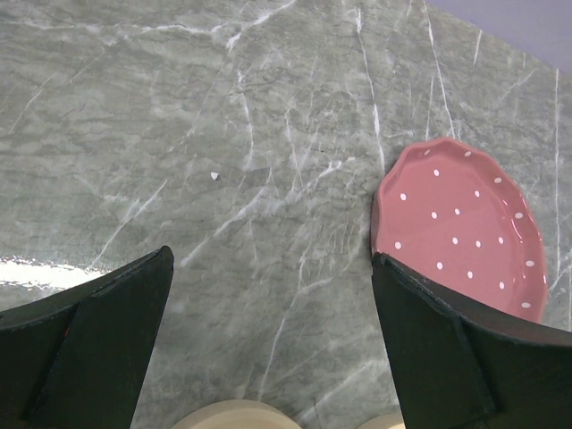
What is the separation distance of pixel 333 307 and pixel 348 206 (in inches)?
3.22

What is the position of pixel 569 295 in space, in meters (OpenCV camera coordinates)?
(0.305, 0.084, 0.370)

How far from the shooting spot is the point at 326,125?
0.30 meters

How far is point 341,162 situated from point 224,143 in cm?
10.0

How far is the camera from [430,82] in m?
0.37

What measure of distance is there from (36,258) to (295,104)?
212 millimetres

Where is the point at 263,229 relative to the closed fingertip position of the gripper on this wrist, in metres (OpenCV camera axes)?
(-0.009, -0.009, 0.102)

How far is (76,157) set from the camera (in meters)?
0.21

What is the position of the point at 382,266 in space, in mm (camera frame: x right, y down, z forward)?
(37, 19, 133)

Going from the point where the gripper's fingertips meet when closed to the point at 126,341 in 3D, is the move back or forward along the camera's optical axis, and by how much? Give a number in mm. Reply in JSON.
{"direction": "back", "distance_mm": 41}

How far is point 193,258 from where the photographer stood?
0.745 feet

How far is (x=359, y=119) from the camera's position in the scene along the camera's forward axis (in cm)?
31.5

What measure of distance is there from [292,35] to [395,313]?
27.5 centimetres

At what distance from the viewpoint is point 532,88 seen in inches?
17.62

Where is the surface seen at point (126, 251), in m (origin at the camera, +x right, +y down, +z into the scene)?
(-0.097, 0.021, 0.213)

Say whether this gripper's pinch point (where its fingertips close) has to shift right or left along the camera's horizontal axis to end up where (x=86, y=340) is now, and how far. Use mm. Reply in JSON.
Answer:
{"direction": "left", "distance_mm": 44}

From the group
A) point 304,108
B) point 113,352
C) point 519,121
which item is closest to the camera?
point 113,352

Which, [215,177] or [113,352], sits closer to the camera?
[113,352]

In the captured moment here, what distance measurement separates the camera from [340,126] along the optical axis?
30.4 centimetres

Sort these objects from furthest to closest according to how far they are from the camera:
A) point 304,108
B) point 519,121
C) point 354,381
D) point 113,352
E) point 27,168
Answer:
point 519,121 → point 304,108 → point 354,381 → point 27,168 → point 113,352

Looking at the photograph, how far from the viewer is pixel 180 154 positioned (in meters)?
0.24

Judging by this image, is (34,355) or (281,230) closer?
(34,355)

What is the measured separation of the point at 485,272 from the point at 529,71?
1.022 ft

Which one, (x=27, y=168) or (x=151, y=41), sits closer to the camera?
(x=27, y=168)

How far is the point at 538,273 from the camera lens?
1.069 ft

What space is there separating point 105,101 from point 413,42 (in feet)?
1.03

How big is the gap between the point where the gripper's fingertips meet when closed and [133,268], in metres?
0.06
